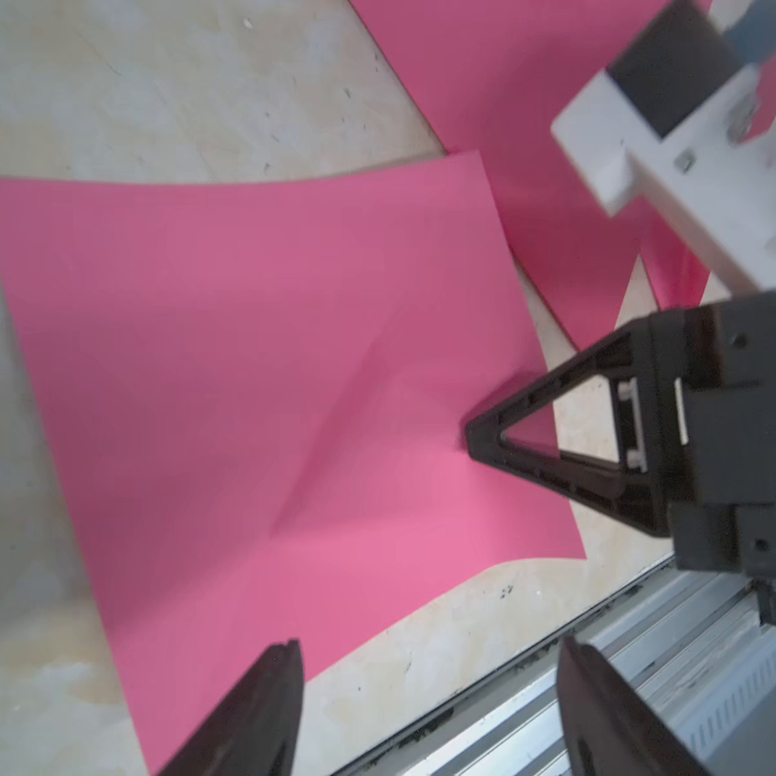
From the end effector fingertips to the pink paper at 268,341 it is 12.3 cm.
